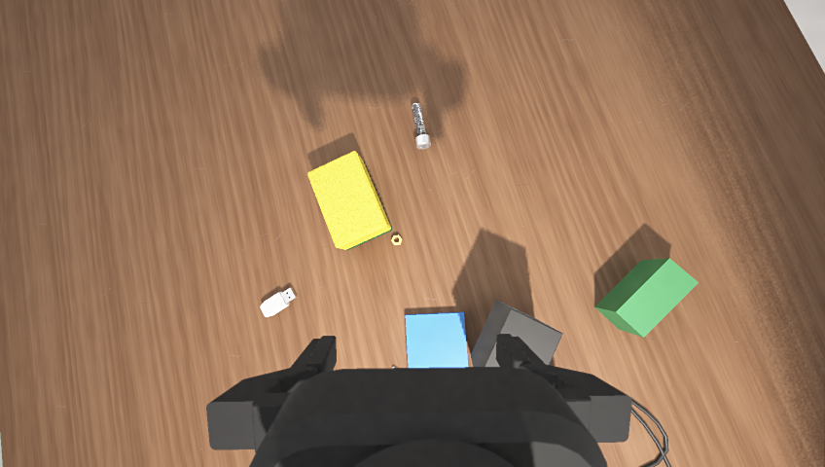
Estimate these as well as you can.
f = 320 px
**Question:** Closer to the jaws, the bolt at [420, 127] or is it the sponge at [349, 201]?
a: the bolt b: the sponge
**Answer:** b

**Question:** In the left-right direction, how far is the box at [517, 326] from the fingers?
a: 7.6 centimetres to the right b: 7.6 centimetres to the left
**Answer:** a

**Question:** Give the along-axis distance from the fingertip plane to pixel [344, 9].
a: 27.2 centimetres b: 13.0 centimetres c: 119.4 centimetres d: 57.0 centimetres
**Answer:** a

